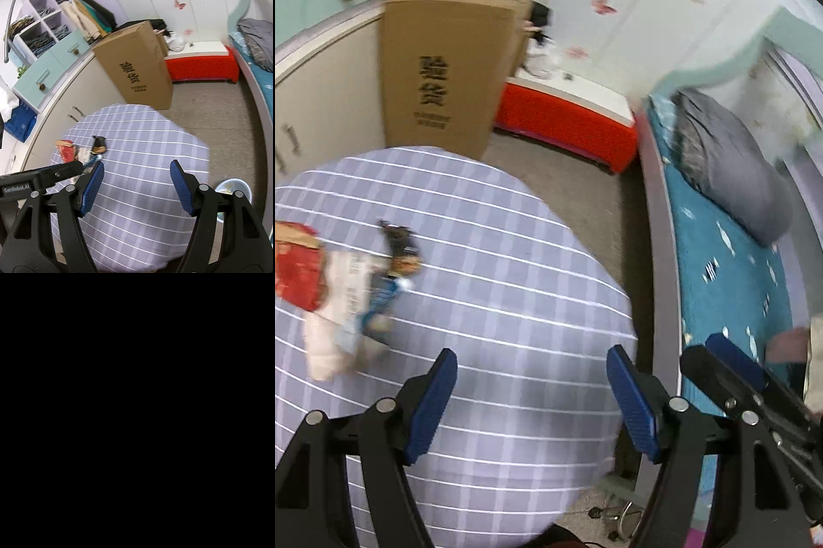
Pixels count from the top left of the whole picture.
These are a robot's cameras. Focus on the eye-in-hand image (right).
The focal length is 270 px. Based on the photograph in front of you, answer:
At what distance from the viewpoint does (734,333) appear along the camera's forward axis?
838 millimetres

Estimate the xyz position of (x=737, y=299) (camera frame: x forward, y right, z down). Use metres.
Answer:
(0.925, 0.810, 0.098)

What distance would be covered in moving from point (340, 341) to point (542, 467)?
0.807 ft

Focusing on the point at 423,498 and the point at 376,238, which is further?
the point at 376,238

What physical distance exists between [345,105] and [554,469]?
3.448 ft

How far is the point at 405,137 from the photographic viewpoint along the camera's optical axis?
91.1cm

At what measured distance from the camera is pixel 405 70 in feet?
2.04

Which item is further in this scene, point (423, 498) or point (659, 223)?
point (659, 223)

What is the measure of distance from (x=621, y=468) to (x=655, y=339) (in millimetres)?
610

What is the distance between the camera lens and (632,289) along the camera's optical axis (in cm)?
126.1

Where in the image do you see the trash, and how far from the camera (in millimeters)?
(334, 289), 212 millimeters

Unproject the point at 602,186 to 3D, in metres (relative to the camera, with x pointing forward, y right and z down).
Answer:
(1.456, 0.313, -0.503)

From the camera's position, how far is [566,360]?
291 mm

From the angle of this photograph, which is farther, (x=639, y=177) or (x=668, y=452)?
(x=639, y=177)

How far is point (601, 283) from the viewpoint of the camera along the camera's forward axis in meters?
0.34

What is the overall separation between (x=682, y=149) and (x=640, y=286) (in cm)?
70.2

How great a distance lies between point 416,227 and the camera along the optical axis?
0.28 meters

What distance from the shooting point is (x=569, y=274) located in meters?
0.33
